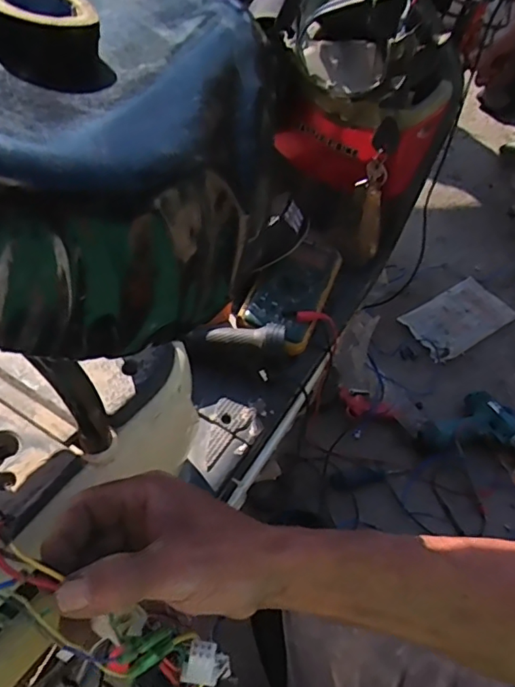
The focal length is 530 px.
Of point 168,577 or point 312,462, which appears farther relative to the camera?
point 312,462

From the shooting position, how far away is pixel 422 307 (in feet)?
3.947

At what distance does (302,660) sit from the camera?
0.535 meters

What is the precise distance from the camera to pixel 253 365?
0.642 meters

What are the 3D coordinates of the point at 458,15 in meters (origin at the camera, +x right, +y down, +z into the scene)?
(0.288, -0.470, 0.760)

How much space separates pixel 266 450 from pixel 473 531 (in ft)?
1.626

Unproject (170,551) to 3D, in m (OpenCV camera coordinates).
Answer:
(-0.044, 0.104, 0.265)

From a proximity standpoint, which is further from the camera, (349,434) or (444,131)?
(349,434)

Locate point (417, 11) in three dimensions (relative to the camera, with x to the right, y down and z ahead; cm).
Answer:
(19.9, -41.2, 65.9)

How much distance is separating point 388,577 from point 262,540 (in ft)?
0.287

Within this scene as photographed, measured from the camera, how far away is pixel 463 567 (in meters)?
0.327

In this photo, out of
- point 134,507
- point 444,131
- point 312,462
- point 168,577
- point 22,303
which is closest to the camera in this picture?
point 22,303

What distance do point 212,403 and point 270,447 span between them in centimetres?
9.1

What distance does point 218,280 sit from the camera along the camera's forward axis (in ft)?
0.831

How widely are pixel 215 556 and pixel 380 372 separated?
0.769 m

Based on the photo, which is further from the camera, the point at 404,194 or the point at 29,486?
the point at 404,194

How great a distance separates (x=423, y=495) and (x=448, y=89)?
0.635 meters

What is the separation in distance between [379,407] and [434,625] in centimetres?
67.6

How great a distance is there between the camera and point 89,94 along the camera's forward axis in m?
0.207

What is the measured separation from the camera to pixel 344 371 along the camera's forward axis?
105.5 centimetres

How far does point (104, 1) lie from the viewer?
0.267 metres

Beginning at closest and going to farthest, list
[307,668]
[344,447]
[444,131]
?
[307,668] < [444,131] < [344,447]

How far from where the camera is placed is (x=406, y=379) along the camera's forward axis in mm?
1087
